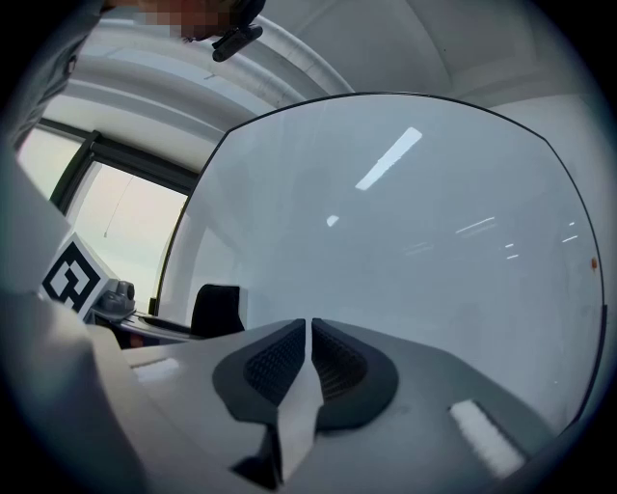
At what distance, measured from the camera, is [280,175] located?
228 mm

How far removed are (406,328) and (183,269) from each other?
36.6 cm

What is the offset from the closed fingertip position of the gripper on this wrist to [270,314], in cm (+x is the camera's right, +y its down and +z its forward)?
(-3.7, 2.6, 5.0)

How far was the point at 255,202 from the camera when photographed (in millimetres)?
223

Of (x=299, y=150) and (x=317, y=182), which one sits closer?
(x=317, y=182)

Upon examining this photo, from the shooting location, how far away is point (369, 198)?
17.0cm

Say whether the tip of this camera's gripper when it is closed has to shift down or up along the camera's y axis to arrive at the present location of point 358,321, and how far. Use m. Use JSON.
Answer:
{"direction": "down", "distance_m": 0.025}

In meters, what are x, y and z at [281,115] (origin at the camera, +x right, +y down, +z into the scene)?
(-0.073, -0.360, 0.319)

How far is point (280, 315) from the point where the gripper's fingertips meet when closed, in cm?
5.9

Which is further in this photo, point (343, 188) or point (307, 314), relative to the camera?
point (343, 188)

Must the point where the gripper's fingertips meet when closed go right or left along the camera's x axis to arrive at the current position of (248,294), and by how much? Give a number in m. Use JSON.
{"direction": "left", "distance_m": 0.070}

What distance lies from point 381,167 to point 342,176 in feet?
0.19

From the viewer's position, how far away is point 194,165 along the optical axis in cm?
63.3

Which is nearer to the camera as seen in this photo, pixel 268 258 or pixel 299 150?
pixel 268 258

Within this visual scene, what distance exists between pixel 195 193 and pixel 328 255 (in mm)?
385

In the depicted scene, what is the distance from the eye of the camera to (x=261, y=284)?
173 millimetres

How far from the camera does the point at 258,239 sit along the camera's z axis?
0.20 metres

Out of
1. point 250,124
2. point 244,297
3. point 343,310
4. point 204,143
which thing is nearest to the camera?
point 343,310

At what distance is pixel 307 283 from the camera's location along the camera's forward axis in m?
0.16

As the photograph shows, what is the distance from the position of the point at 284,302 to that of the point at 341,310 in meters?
0.06

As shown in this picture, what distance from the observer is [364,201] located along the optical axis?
170 mm

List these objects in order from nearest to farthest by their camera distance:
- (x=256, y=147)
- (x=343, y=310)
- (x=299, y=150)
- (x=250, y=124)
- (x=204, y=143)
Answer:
(x=343, y=310) < (x=299, y=150) < (x=256, y=147) < (x=250, y=124) < (x=204, y=143)

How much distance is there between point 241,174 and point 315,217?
0.663 ft

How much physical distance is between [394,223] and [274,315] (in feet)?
0.57

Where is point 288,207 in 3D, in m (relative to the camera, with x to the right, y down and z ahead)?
(-0.027, -0.053, 0.199)

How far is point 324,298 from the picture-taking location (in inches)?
5.79

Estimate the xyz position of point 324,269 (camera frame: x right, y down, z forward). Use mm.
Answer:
(18, 26, 157)
